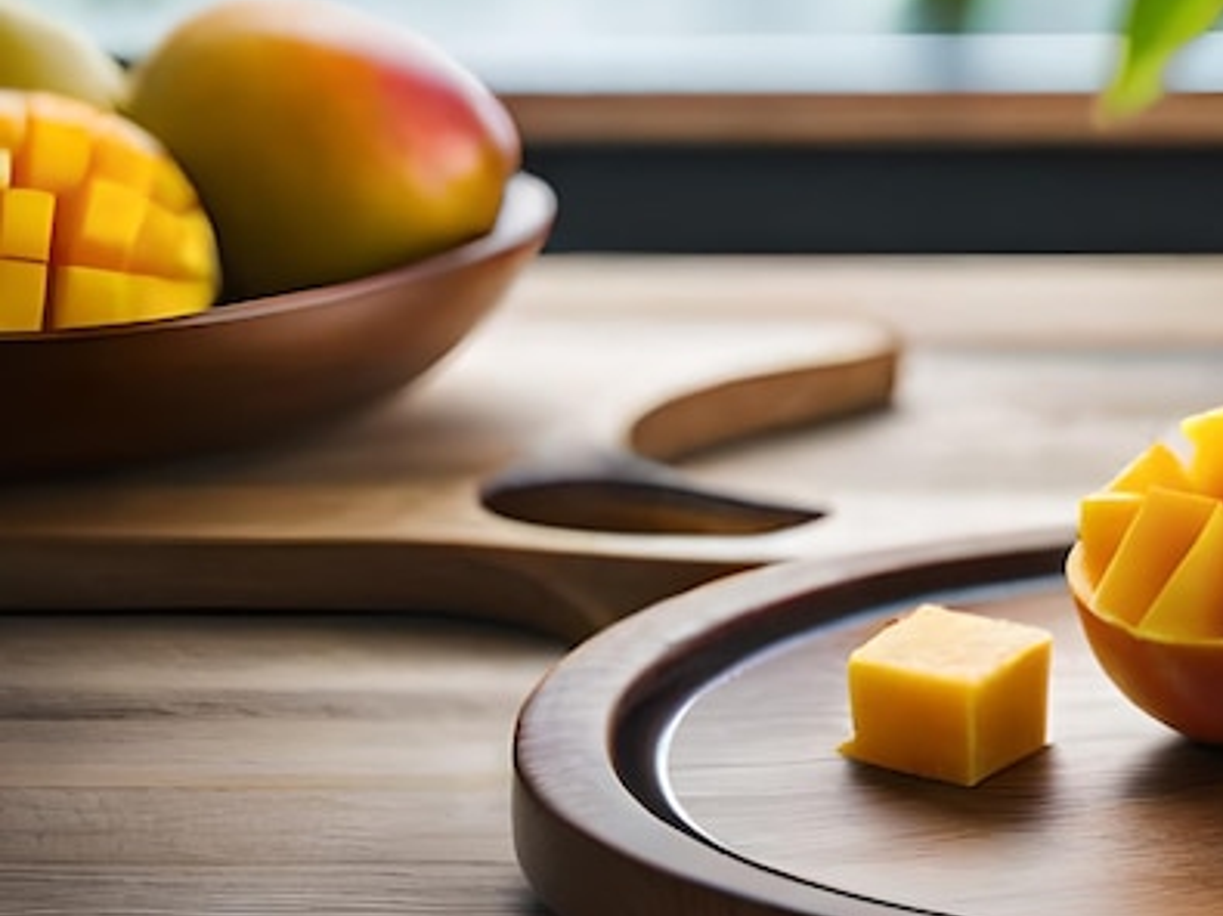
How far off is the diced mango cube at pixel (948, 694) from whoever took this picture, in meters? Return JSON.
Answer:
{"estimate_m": 0.878}
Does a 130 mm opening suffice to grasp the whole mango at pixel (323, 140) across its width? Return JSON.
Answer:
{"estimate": true}
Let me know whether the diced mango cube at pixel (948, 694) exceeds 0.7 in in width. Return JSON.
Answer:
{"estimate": true}
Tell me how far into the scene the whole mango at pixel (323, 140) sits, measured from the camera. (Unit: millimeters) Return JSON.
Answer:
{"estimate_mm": 1160}
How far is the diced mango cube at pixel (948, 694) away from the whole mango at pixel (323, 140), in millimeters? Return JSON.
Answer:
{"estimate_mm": 356}
